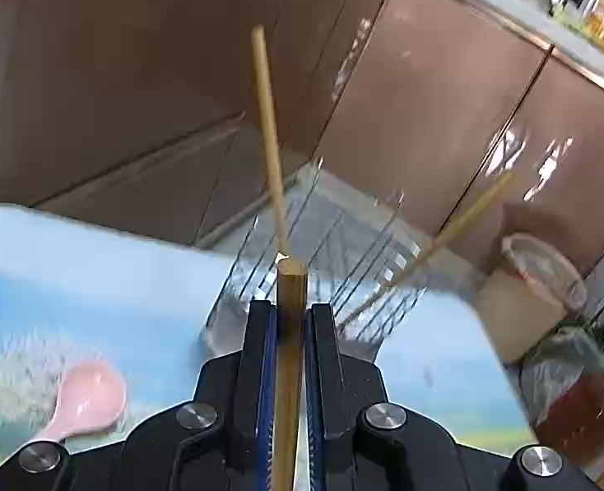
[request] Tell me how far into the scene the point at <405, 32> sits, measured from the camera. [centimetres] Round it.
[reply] ~123 centimetres
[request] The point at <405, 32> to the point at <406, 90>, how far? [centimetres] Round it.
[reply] ~16 centimetres
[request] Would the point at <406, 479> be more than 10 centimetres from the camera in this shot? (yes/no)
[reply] no
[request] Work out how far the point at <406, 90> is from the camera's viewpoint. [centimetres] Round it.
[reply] ~131 centimetres
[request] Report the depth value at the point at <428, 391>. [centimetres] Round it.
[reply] ~49 centimetres
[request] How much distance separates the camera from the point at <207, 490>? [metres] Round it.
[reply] ~0.07 metres
